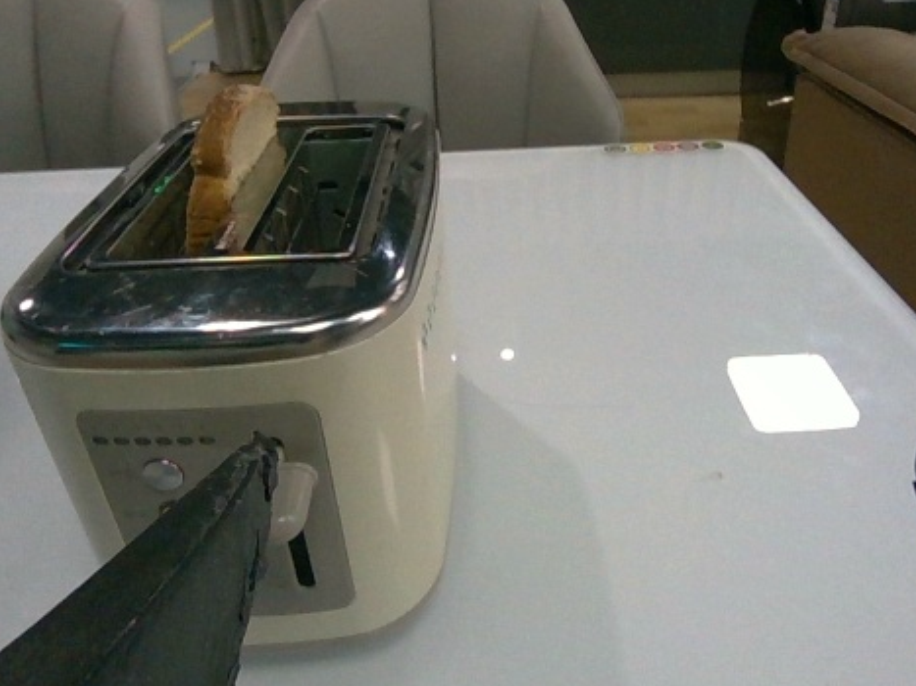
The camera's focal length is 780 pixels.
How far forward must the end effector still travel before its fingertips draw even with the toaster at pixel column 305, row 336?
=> 0.136 metres
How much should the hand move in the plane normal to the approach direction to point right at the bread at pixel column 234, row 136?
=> Left 0.125 metres and down 0.049 metres
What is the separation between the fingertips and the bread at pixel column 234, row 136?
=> 0.280 metres
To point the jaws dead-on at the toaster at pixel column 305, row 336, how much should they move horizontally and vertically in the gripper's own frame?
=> Left 0.073 metres and down 0.078 metres
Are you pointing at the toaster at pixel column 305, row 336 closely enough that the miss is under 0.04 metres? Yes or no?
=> No
